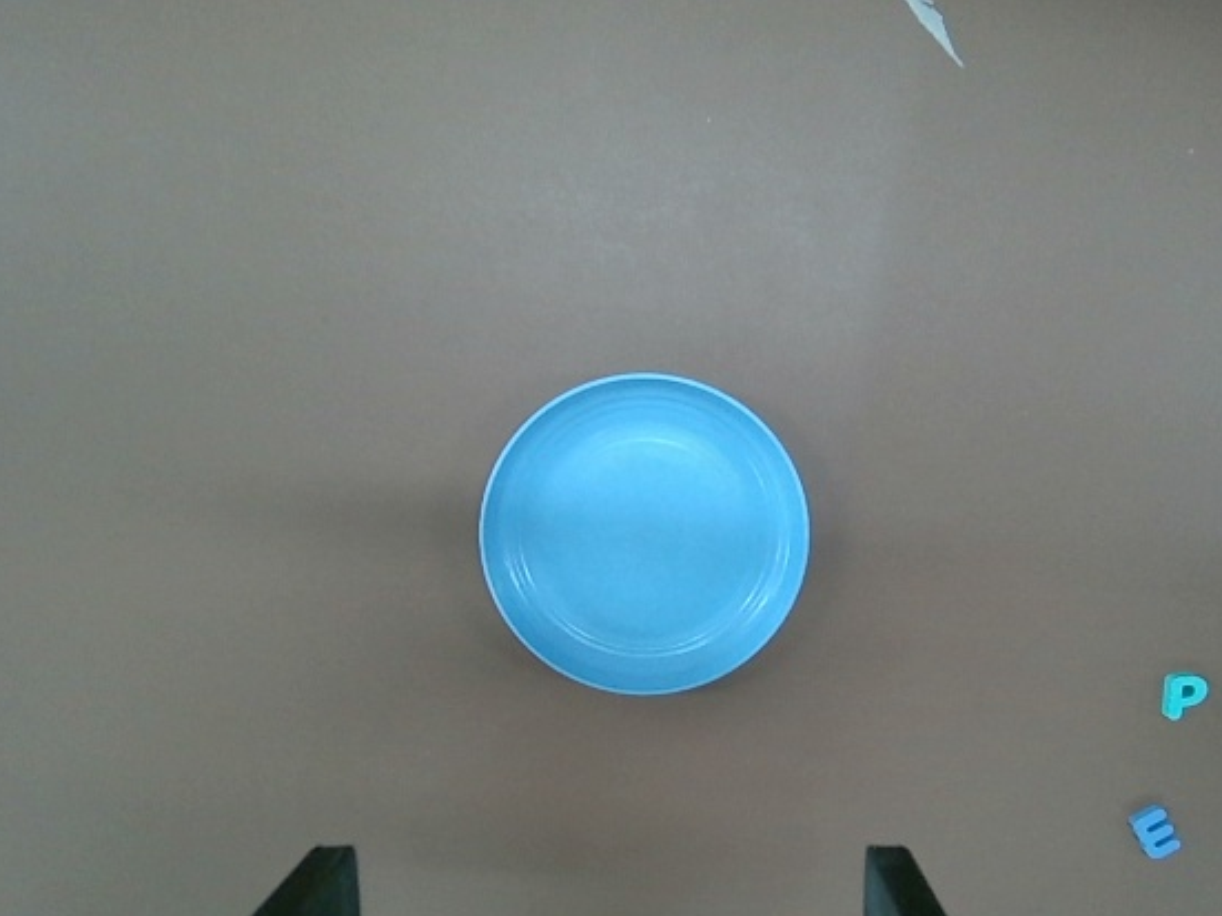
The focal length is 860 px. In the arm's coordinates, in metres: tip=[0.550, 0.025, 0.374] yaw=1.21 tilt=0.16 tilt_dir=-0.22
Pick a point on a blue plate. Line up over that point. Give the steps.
Blue plate: at (642, 535)
Going straight down, the gripper lands at: (635, 491)
Gap right in the image ≈ 0.003 m
Gap up in the image ≈ -0.028 m
Image right, in the arm's axes = (cos(yaw), sin(yaw)) = (cos(1.21), sin(1.21)) = (0.353, 0.936)
Image up, in the arm's axes = (-sin(yaw), cos(yaw)) = (-0.936, 0.353)
Move = gap right · image right + gap up · image up = 0.003 · (0.353, 0.936) + (-0.028) · (-0.936, 0.353) = (0.027, -0.007) m
Target = tip + move = (0.550, 0.025) + (0.027, -0.007) = (0.577, 0.018) m
Distance to move = √(0.027² + (-0.007)²) = 0.028 m
Lined up before the move (within 0.02 m)? 0.028 ≥ 0.02, so no
